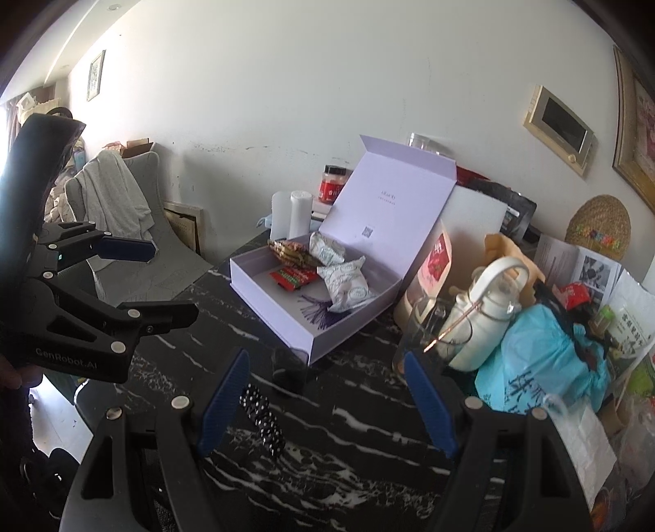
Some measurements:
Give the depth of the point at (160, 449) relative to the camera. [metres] The camera is 0.048 m from the point at (160, 449).
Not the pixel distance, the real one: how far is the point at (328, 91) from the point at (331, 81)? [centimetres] They're about 3.5 cm apart.
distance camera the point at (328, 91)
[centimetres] 57.0 cm.
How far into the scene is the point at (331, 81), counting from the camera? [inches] 21.6 in, roughly.
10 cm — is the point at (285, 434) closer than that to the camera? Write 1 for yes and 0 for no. 0
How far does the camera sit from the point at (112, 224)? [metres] Looks like 0.663 m.
